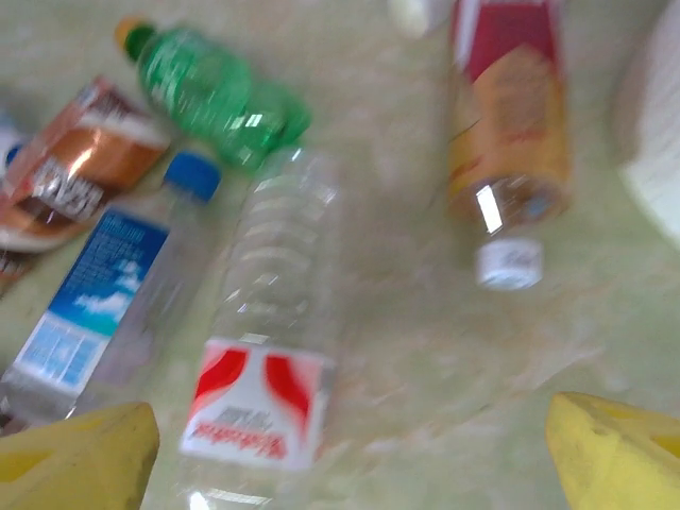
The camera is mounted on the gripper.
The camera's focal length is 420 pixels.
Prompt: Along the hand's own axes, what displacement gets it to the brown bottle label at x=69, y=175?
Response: left by 161 mm, up by 15 mm and forward by 166 mm

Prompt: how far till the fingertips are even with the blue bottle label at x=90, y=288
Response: roughly 112 mm

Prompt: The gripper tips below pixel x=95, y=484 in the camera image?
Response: no

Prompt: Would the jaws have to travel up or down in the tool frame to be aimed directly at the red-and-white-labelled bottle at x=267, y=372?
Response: down

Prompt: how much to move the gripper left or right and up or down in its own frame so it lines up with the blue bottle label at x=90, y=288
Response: left by 129 mm and down by 30 mm

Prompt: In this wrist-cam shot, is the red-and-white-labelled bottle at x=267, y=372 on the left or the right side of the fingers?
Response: left

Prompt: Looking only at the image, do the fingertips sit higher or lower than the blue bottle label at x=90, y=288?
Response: lower

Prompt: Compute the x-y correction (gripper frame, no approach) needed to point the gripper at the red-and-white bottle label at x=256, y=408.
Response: left by 39 mm and down by 61 mm

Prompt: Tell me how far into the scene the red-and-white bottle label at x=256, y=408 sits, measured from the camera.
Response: roughly 176 mm

